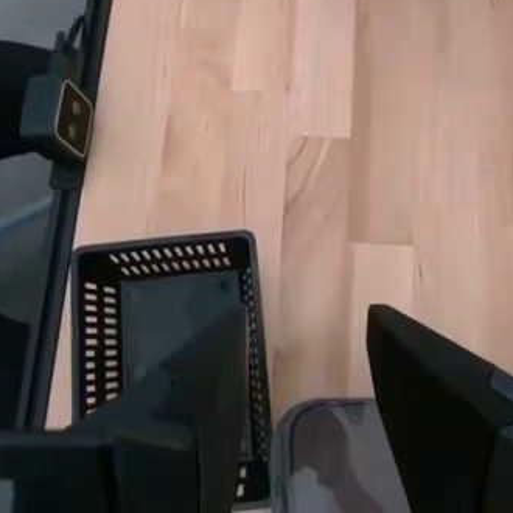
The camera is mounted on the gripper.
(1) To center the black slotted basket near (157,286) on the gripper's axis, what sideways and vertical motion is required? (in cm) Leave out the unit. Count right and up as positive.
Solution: [-8.8, -10.0]
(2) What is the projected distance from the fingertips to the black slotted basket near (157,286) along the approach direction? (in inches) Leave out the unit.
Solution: 8.7
